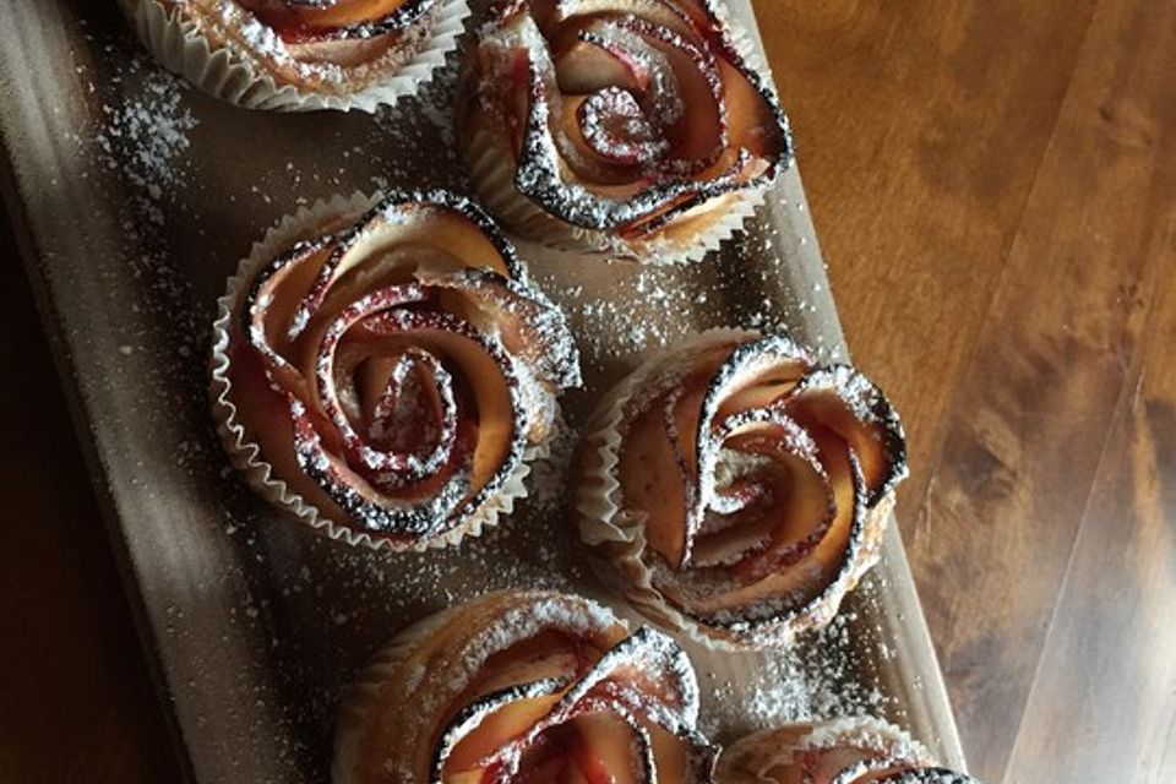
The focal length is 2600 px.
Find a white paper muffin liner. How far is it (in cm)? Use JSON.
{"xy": [249, 445], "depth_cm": 54.3}
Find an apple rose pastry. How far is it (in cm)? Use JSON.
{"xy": [388, 368], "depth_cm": 55.5}
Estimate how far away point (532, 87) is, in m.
0.581
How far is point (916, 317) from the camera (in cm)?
70.0
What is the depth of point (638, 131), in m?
0.606
